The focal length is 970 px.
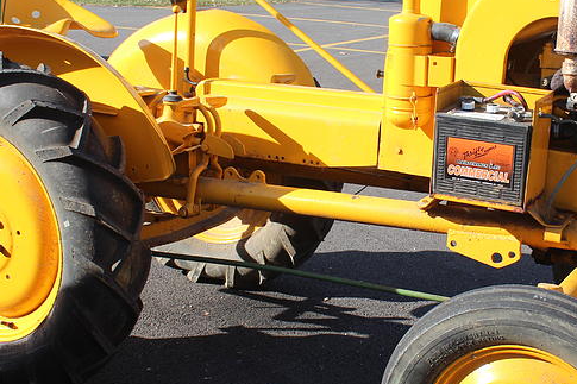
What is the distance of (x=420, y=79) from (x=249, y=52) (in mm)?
1349

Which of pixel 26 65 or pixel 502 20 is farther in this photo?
pixel 26 65

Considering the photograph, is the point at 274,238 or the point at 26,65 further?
the point at 274,238

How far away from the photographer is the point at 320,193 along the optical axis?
3.71 m

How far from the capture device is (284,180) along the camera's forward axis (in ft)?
14.7

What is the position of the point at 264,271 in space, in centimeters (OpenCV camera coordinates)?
(-11, 38, 472)

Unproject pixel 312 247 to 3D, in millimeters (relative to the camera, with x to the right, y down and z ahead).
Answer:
(118, 275, 4787)

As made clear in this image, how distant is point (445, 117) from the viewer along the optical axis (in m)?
3.14

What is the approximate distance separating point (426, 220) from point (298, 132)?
737 mm

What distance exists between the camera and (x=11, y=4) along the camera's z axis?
4683 millimetres

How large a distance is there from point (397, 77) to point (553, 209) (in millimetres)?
726

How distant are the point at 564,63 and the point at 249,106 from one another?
4.61ft

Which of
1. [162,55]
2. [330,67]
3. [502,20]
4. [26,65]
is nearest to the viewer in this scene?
[502,20]

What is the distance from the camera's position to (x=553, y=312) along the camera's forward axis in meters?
2.71

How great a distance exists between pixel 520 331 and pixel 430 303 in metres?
2.10

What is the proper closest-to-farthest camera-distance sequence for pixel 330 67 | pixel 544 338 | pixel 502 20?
pixel 544 338
pixel 502 20
pixel 330 67

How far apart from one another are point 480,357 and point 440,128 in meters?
0.77

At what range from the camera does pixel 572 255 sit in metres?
3.60

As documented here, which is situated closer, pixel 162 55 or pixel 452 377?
pixel 452 377

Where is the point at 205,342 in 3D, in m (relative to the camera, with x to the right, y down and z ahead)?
(-0.36, 0.67, 4.34)

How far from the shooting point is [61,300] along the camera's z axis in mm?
3433

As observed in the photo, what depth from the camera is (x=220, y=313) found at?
4.66 meters

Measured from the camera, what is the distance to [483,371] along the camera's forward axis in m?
2.86
